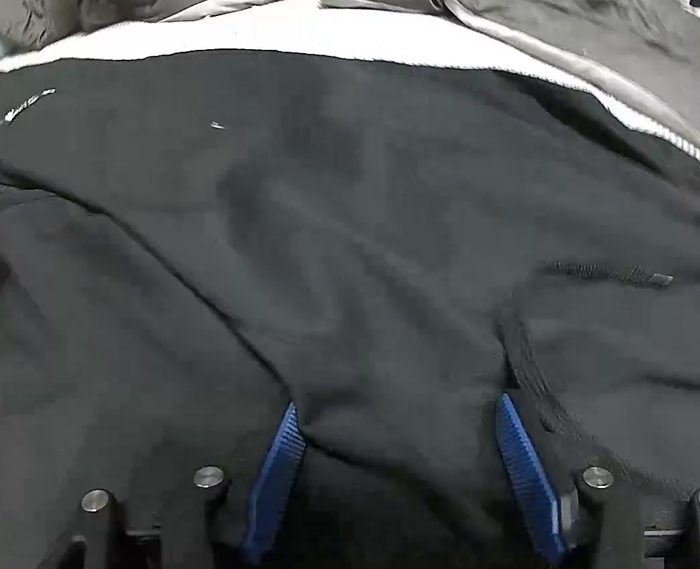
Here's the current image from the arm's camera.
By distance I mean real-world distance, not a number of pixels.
What is the distance between the spot at pixel [252, 28] and the spot at pixel [300, 45], measured point to point? The distance is about 10.6 centimetres.
Report the point-to-point distance between the spot at pixel [208, 559] and the spot at pixel [223, 12]. Approximately 68.6 centimetres.
As seen in the photo, which lies farther from the camera: the spot at pixel [223, 12] or the spot at pixel [546, 543]? I think the spot at pixel [223, 12].
From the spot at pixel [546, 543], how far is the spot at pixel [268, 22]? Just about 59.6 centimetres.
Range to the spot at pixel [208, 559]? 5.6 centimetres, roughly.
The spot at pixel [300, 45] is how far from the camera? 40.7 centimetres, roughly.
